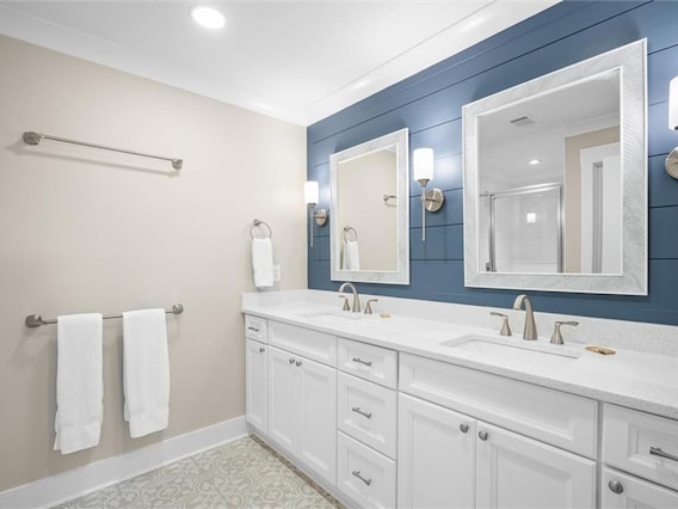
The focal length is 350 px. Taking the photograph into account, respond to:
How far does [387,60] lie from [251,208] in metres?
1.39

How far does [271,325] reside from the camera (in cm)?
232

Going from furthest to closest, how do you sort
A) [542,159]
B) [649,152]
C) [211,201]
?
[211,201]
[542,159]
[649,152]

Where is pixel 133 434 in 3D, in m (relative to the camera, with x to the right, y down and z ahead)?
(-1.17, 1.02, 2.04)

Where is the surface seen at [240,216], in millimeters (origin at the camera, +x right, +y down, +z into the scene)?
(-724, -278, 2622)

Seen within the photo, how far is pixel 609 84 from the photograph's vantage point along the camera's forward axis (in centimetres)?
137

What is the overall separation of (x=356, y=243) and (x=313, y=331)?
851 mm

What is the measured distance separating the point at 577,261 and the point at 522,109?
0.76m

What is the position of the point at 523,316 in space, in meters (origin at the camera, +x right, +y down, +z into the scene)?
(0.88, 0.29, 1.63)

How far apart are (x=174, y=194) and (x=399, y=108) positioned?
5.14 ft

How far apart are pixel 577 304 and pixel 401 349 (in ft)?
2.58

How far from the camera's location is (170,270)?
2304 mm

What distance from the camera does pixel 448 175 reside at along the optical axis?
6.44 feet

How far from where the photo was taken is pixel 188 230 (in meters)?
2.38

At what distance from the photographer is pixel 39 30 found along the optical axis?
1.87 meters

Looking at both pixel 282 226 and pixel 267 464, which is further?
pixel 282 226

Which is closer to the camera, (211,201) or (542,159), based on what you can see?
(542,159)

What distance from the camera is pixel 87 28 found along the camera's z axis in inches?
75.2

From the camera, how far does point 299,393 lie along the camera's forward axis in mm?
2042

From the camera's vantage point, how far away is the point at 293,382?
82.4 inches

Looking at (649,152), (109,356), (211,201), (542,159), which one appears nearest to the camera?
(649,152)

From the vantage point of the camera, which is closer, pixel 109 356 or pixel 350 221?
pixel 109 356

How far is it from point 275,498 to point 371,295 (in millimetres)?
1286
